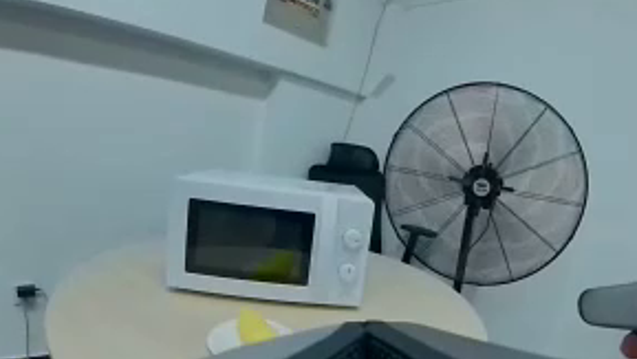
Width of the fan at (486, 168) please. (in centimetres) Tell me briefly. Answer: Looks like 79.6 centimeters.
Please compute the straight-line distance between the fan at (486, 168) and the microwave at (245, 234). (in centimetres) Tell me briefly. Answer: Somewhere around 93.1 centimeters.
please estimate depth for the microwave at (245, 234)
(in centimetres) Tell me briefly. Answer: That's 68.2 centimeters.
